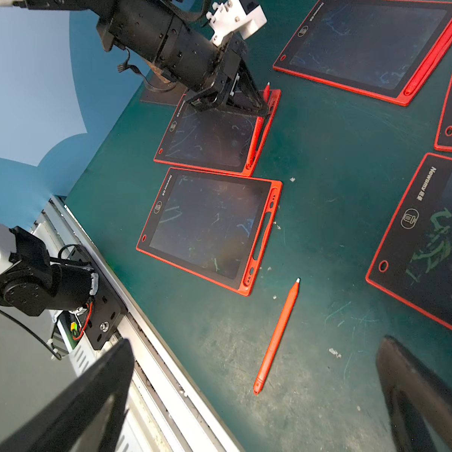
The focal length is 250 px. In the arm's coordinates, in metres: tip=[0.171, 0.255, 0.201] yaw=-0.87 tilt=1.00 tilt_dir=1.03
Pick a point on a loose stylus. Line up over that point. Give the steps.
Loose stylus: pixel (276, 336)
Where the gripper would land: (336, 350)
Error right in the picture ≈ -0.062 m
Error up in the picture ≈ 0.012 m
Picture right, in the arm's axes = (cos(yaw), sin(yaw)) = (cos(-0.87), sin(-0.87)) = (0.645, -0.764)
Picture up, in the arm's axes = (-sin(yaw), cos(yaw)) = (0.764, 0.645)
Move = error right × picture right + error up × picture up = -0.062 × (0.645, -0.764) + 0.012 × (0.764, 0.645) = (-0.031, 0.055) m
Goal = tip + move = (0.171, 0.255) + (-0.031, 0.055) = (0.140, 0.310) m
Length of the move = √((-0.031)² + 0.055²) = 0.063 m
Lined up to begin with (within 0.02 m)? 0.063 ≥ 0.02, so no
